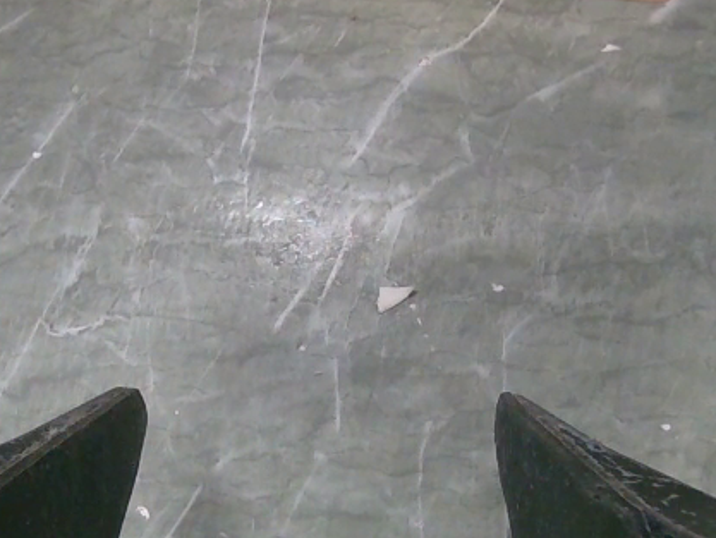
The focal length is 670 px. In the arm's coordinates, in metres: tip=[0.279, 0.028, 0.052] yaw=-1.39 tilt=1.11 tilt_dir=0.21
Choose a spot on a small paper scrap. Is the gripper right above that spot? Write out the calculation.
Small paper scrap: pixel (392, 298)
Where the gripper would land: (359, 431)
Gap right in the picture ≈ 0.010 m
Gap up in the picture ≈ 0.039 m
Picture right, in the arm's axes = (cos(yaw), sin(yaw)) = (cos(-1.39), sin(-1.39)) = (0.180, -0.984)
Picture up, in the arm's axes = (-sin(yaw), cos(yaw)) = (0.984, 0.180)
Move = gap right * picture right + gap up * picture up = 0.010 * (0.180, -0.984) + 0.039 * (0.984, 0.180) = (0.040, -0.003) m
New position = tip + move = (0.279, 0.028) + (0.040, -0.003) = (0.319, 0.025) m
Distance to move = sqrt(0.040^2 + (-0.003)^2) = 0.040 m
Lined up (within 0.02 m)? 0.040 >= 0.02, so no
